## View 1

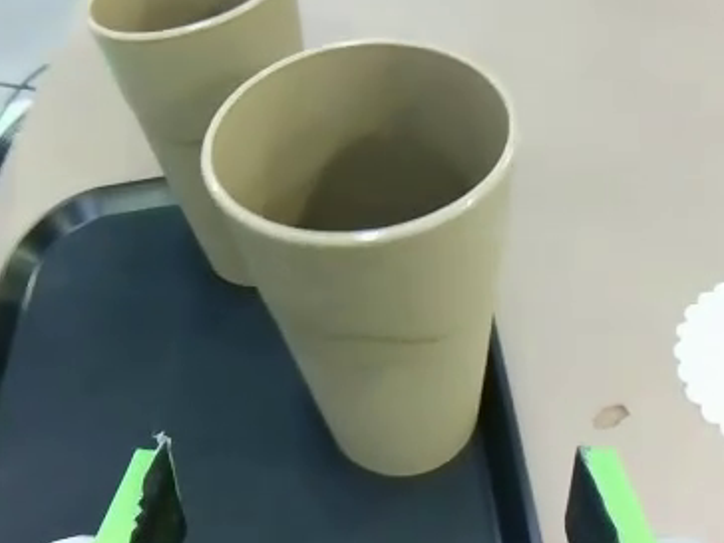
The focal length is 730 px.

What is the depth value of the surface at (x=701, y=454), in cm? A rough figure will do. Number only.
27
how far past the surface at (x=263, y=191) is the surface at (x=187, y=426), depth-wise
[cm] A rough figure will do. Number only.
10
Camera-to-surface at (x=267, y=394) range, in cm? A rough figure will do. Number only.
33
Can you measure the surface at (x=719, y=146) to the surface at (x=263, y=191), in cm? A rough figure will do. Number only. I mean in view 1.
28
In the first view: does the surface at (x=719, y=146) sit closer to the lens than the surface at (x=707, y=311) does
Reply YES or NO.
NO
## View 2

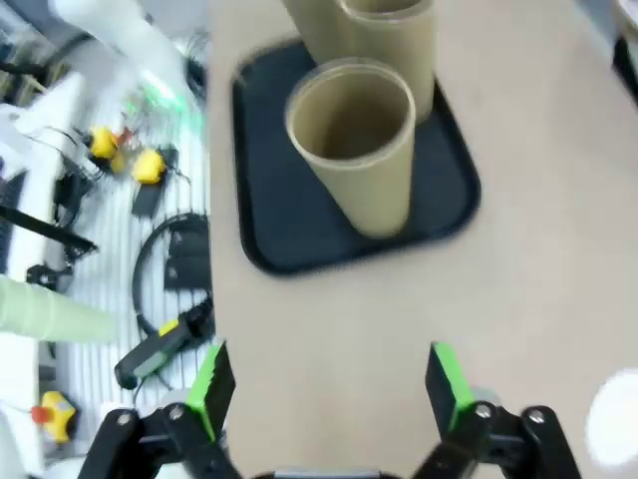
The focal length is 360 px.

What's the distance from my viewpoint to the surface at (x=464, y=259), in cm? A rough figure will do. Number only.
33
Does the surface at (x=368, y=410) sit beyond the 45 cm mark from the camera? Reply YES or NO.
NO
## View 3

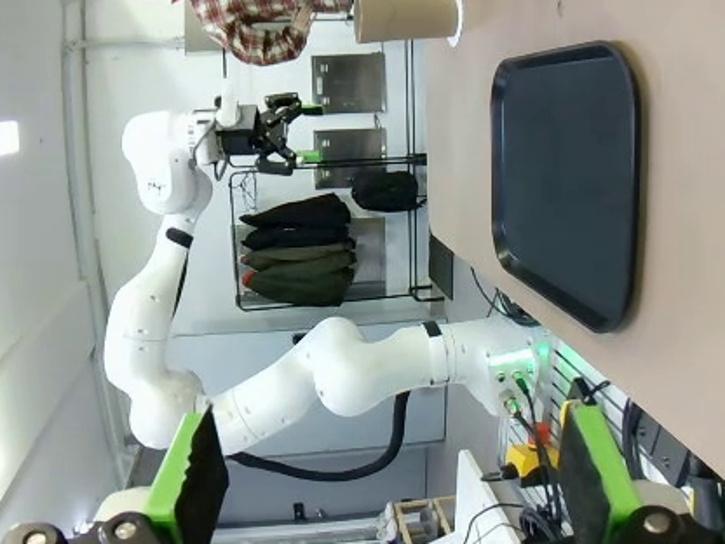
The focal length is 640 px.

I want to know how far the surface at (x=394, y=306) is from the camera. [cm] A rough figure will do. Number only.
447
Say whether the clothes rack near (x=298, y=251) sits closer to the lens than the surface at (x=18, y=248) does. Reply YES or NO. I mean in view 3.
NO
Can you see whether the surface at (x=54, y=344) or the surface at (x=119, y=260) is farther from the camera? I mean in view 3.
surface at (x=119, y=260)
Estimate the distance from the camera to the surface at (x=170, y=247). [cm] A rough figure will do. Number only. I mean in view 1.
41
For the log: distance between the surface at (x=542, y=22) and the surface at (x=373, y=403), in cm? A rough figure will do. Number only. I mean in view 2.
52
